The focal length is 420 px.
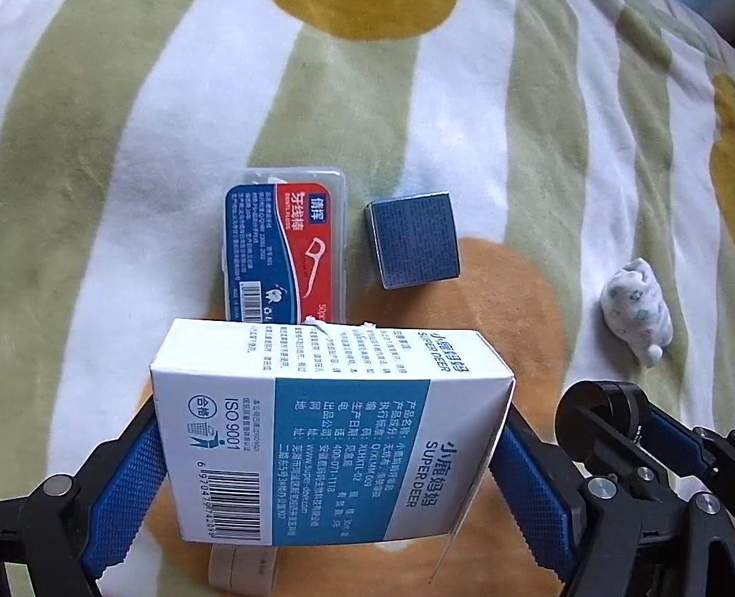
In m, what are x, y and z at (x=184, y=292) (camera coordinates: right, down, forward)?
(-0.089, -0.003, 0.194)

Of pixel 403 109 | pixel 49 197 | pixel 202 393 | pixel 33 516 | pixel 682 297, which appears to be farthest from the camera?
pixel 682 297

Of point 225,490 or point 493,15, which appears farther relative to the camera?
point 493,15

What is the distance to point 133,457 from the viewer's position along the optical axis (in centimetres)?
7.9

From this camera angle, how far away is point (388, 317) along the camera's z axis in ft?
0.713

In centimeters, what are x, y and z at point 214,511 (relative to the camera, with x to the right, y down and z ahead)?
(-4.0, 5.8, 9.9)

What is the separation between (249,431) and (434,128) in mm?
203

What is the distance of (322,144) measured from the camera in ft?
0.696

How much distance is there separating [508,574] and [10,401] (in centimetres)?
31.1

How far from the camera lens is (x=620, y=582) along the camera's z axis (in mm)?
49

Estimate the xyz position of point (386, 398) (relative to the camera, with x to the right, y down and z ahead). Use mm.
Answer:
(5, 22, 93)

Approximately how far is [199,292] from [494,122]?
203mm

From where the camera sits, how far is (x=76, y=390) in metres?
0.174

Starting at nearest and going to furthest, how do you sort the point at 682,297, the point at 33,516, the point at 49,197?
1. the point at 33,516
2. the point at 49,197
3. the point at 682,297

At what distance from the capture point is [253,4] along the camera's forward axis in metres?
0.206

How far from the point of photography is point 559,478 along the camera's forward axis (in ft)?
0.253

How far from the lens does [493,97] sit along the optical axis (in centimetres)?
24.8

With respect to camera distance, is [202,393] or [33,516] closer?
[33,516]

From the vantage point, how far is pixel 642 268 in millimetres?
242

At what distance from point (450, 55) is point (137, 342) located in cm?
25.4

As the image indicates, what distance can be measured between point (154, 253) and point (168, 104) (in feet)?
0.266

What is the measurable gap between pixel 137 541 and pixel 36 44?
0.962ft
